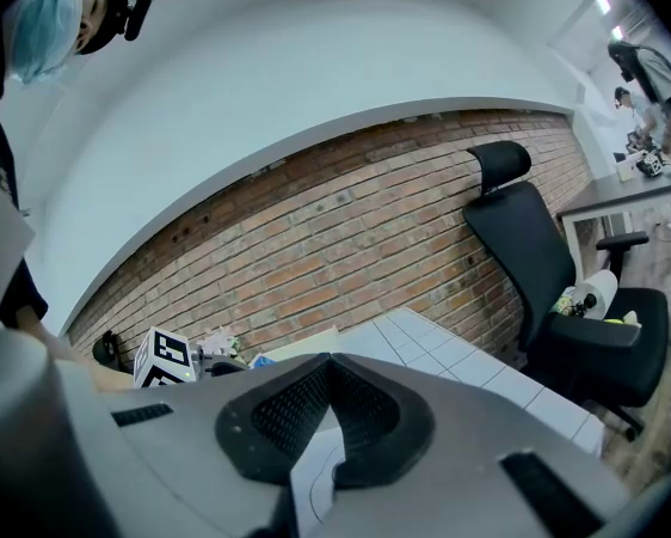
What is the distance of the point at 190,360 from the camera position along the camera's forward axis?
192 mm

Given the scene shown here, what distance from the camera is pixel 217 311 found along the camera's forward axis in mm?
649

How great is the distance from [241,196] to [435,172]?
2.607 feet

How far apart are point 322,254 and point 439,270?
451 mm

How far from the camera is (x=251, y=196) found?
64.6cm

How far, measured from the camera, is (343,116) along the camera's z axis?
50.2 cm

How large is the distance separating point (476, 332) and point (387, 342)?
0.521 metres

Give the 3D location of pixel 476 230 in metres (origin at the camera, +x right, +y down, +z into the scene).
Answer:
(0.481, -0.131, 0.522)

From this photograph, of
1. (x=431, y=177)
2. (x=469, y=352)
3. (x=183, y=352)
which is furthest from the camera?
(x=431, y=177)

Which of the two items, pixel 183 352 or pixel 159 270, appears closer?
pixel 183 352

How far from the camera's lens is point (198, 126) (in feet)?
1.633

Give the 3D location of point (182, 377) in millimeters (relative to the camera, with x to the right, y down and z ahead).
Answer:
(-186, 133, 158)

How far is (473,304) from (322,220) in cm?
69.6

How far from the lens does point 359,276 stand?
64.6cm

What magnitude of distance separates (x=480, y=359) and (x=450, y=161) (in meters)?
0.775

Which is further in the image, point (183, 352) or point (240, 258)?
point (240, 258)

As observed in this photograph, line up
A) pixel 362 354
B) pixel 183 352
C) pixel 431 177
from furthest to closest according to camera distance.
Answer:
1. pixel 431 177
2. pixel 362 354
3. pixel 183 352

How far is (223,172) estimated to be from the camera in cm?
52.2

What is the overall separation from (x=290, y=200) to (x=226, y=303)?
18.96 inches

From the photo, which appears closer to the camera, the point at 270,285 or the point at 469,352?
the point at 469,352

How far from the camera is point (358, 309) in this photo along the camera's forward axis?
64.7 centimetres

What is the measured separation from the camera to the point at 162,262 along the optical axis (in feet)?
2.134

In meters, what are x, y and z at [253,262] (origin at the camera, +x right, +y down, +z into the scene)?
(-0.311, -0.025, 0.648)
